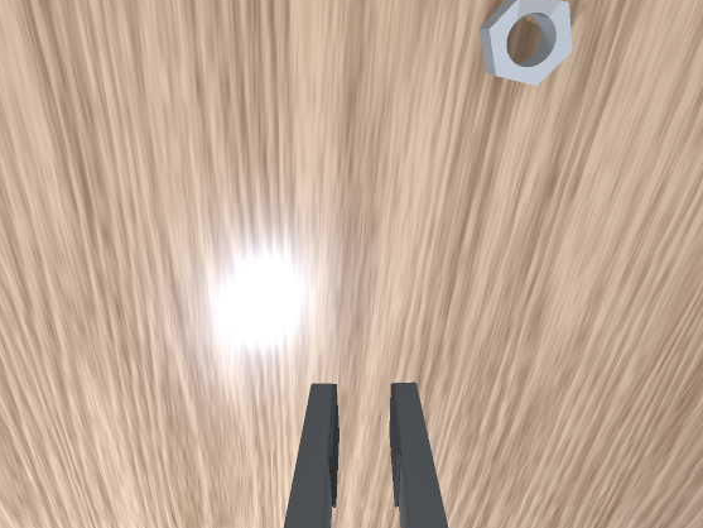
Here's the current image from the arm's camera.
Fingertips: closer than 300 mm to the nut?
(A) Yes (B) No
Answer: (A) Yes
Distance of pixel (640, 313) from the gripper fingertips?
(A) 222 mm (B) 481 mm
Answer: (A) 222 mm
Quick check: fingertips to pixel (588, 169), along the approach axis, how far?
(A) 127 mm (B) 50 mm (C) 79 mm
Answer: (A) 127 mm
